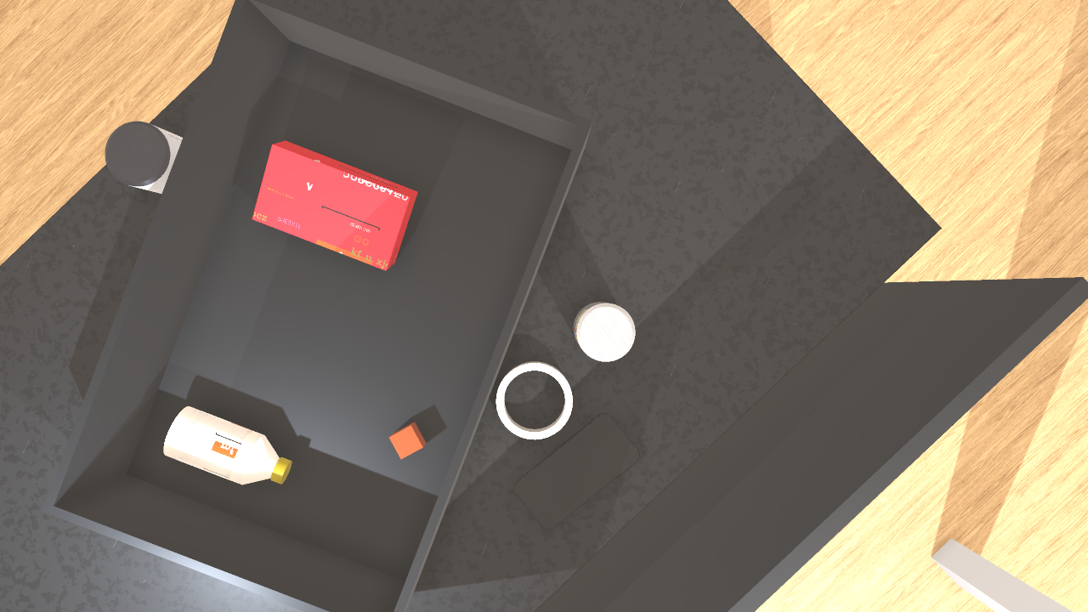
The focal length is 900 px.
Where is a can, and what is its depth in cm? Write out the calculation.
Location: (142, 155)
Opposite edges: (128, 185), (150, 124)
Span in pixels = sqrt((150 - 128)**2 + (185 - 124)**2) = 65 px
Actual span ~ 7.3 cm
Distance = focal length * actual span / span in pixels = 900 * 7.3 / 65 = 101.1 cm
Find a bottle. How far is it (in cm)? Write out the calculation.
Location: (223, 448)
Opposite edges: (170, 428), (287, 473)
Span in pixels = sqrt((287 - 170)**2 + (473 - 428)**2) = 125 px
Actual span ~ 14.7 cm
Distance = focal length * actual span / span in pixels = 900 * 14.7 / 125 = 105.8 cm
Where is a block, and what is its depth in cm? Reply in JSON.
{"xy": [407, 440], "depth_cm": 110.0}
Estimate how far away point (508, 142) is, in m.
1.125
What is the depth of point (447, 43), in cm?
112.6
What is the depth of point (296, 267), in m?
1.127
